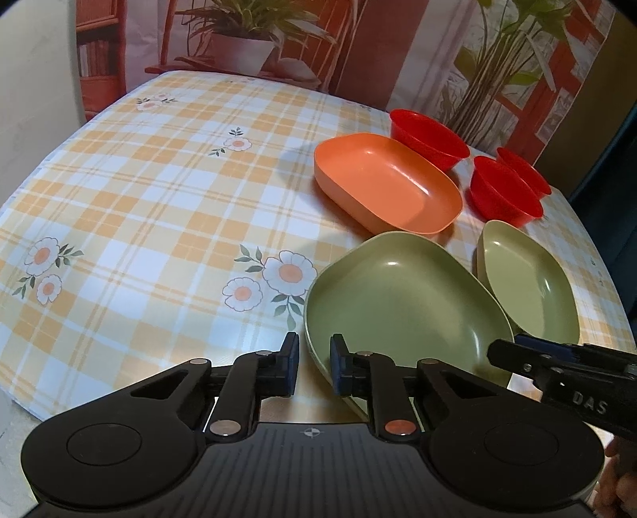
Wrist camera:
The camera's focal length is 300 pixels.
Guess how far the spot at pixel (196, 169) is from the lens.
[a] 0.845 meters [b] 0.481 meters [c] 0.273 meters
c
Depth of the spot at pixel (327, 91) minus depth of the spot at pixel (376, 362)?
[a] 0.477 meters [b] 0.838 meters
a
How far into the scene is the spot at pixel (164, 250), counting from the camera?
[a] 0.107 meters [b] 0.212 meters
b
